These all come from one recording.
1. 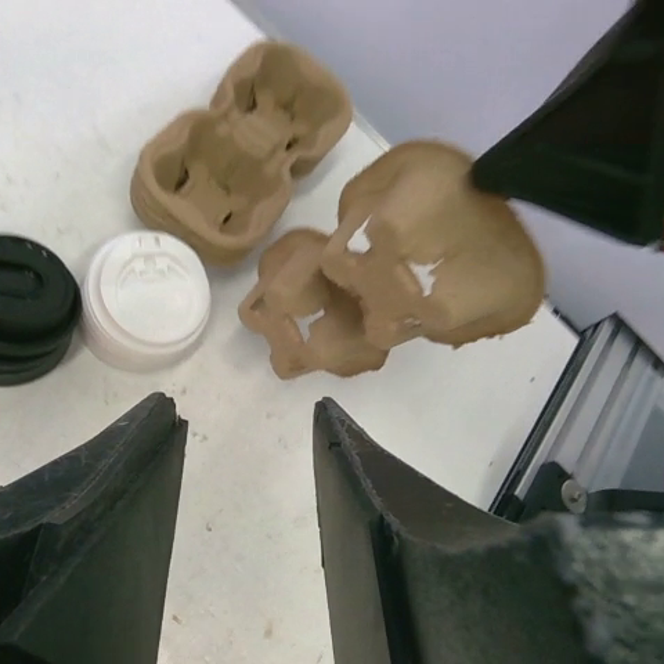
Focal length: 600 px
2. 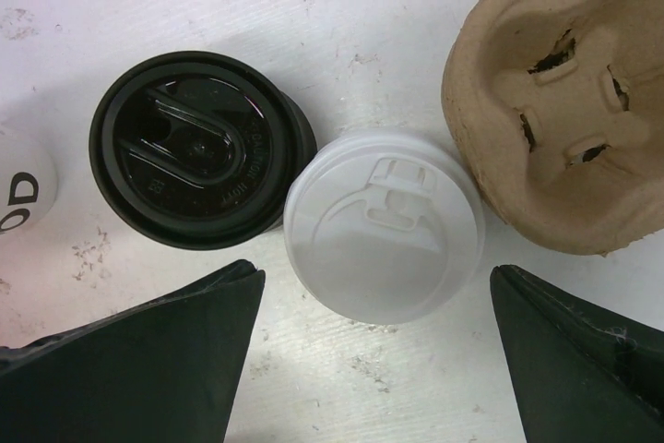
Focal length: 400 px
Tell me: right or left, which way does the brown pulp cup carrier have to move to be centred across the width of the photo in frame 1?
right
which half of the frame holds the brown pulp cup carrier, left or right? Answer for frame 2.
right
